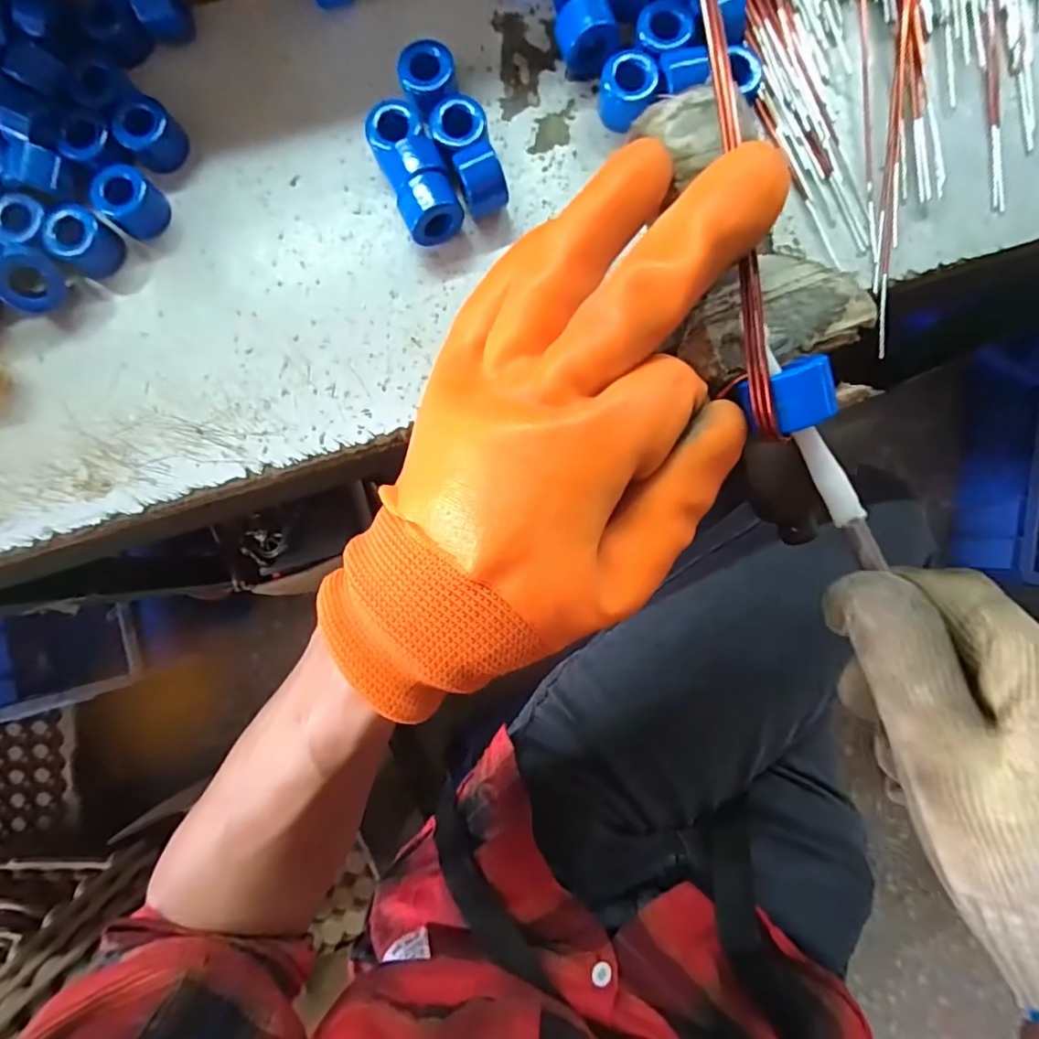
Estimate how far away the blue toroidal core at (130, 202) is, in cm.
27.8
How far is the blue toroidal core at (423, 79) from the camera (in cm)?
27.9
